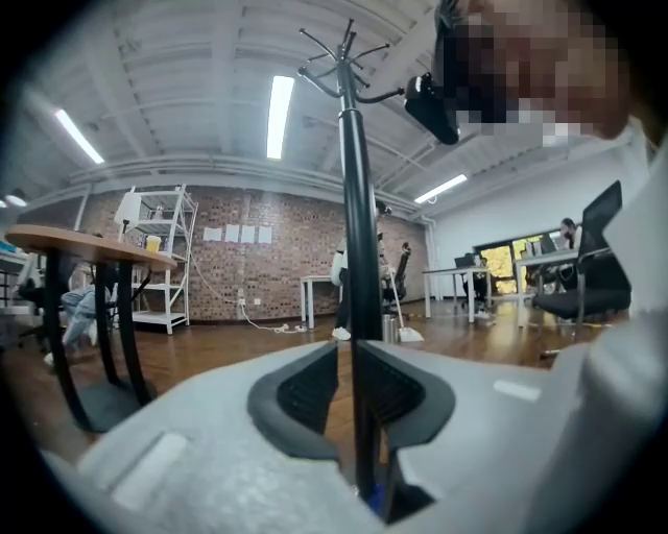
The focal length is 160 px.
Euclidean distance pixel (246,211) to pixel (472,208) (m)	4.65
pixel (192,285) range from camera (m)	1.75
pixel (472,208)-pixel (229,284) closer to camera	pixel (229,284)
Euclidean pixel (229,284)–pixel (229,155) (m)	1.88
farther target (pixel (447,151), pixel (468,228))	pixel (468,228)
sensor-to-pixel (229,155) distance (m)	1.74
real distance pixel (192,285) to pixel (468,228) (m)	5.39
